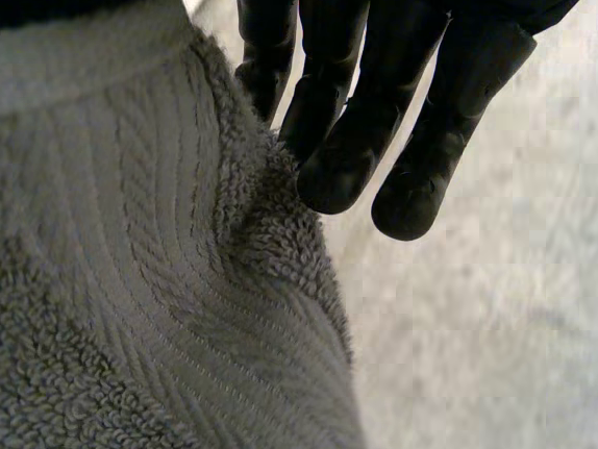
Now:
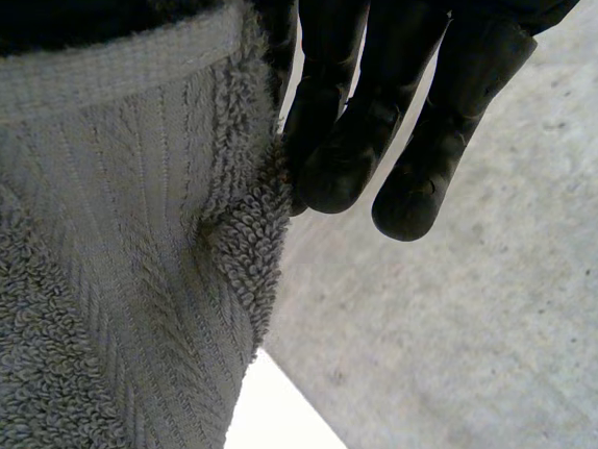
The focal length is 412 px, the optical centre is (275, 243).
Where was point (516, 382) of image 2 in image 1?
out of view
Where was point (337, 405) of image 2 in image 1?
out of view
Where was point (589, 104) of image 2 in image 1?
[483, 249]
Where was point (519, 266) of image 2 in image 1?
[469, 421]
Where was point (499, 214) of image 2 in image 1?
[434, 366]
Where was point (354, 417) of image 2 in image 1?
out of view
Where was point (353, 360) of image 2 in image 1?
out of view
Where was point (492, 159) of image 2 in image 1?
[412, 310]
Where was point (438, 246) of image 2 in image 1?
[381, 410]
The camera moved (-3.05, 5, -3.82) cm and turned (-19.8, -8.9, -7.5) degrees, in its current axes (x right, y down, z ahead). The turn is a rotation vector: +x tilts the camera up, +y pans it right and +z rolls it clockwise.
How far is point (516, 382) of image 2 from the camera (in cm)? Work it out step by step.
Same point in image 1: out of view, so can't triangulate
Depth by eye ≈ 56.7 cm
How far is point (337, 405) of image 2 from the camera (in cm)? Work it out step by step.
Same point in image 1: out of view, so can't triangulate
Depth by eye ≈ 69.5 cm
